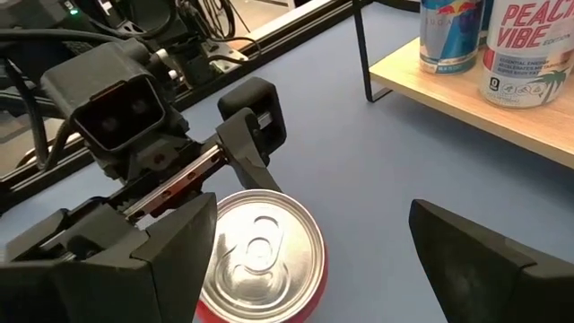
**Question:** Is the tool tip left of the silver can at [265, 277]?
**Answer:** no

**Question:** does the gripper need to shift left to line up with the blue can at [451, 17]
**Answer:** no

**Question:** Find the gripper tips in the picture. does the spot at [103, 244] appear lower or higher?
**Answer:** lower

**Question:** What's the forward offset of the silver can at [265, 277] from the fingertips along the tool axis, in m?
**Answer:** 0.011 m

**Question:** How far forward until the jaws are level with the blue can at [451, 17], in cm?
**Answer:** 18.2 cm

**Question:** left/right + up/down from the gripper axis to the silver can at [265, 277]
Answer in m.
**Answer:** 0.022 m to the left, 0.040 m down

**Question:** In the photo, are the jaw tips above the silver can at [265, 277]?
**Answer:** yes

